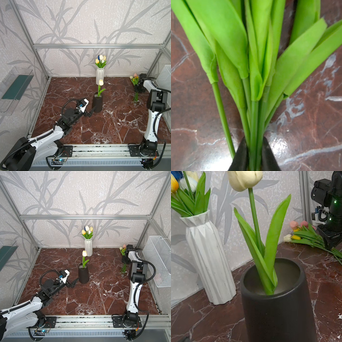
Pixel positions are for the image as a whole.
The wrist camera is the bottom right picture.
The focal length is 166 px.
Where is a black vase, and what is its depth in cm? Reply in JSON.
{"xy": [281, 334], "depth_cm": 15.8}
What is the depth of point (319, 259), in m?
0.594
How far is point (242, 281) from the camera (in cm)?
17.3
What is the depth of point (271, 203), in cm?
74.6
